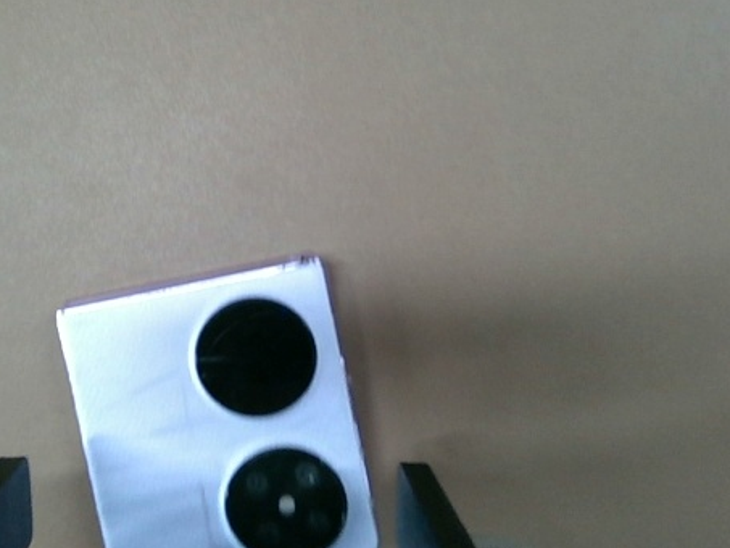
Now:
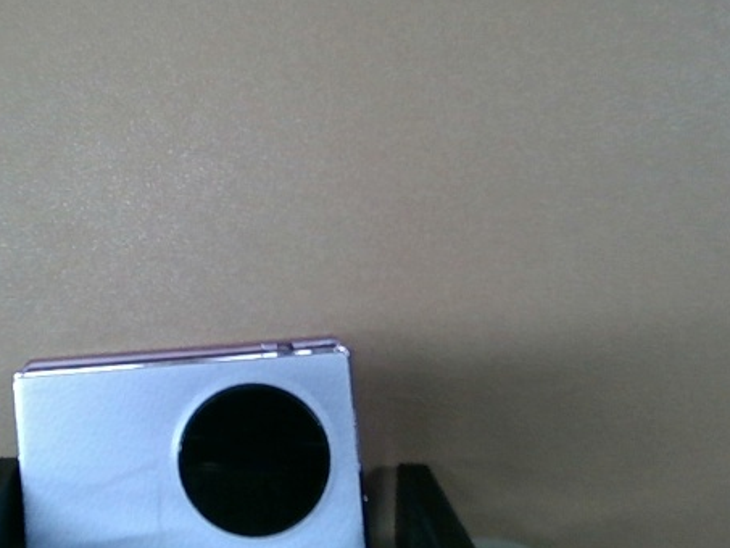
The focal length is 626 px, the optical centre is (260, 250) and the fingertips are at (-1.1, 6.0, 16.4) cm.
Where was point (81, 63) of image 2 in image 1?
[88, 44]
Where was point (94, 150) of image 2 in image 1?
[107, 117]
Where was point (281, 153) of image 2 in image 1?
[264, 107]
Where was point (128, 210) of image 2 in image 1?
[140, 166]
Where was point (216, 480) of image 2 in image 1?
[227, 376]
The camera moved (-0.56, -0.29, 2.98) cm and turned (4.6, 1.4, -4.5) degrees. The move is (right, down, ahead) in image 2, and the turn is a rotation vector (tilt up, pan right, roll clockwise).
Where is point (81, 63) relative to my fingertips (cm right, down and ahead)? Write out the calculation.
In image 1: (88, 44)
Lens distortion: small
Corrected for the turn = (88, 44) rotated by (-4.6, -1.4, 4.5) degrees = (90, 84)
Shift in y = 84 - 63 = 21 px
Pixels from centre = 84 - 250 = -166 px
Depth = (focal length * move down - pixels from centre * move ahead) / shift = (626 * (-0.29) - (-166) * 2.98) / 21 = (-181.54 - (-494.68)) / 21 = 313.14 / 21 = 14.9 cm
Right of the camera = (x - centre x) * depth / focal length = (81 - 260) * 14.9 / 626 = -4.3 cm
Down from the camera = (y - centre y) * depth / focal length = (63 - 250) * 14.9 / 626 = -4.5 cm
Offset = (right, down, depth) - fingertips = (-4.3, -4.5, 14.9) - (-1.1, 6.0, 16.4) = (-3.2, -10.5, -1.5) cm
If I closed now, would that point be between the fingertips? no
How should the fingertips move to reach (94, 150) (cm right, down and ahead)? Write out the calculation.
In image 1: (107, 117)
Lens distortion: small
Corrected for the turn = (107, 117) rotated by (-4.6, -1.4, 4.5) degrees = (102, 156)
Shift in x = 102 - 94 = 8 px, too small to triangulate
Estimated depth ~ 15.7 cm
Right of the camera = (x - centre x) * depth / focal length = (94 - 260) * 15.7 / 626 = -4.2 cm
Down from the camera = (y - centre y) * depth / focal length = (150 - 250) * 15.7 / 626 = -2.5 cm
Offset = (right, down, depth) - fingertips = (-4.2, -2.5, 15.7) - (-1.1, 6.0, 16.4) = (-3.1, -8.5, -0.7) cm
If I closed now, would that point be between the fingertips? no
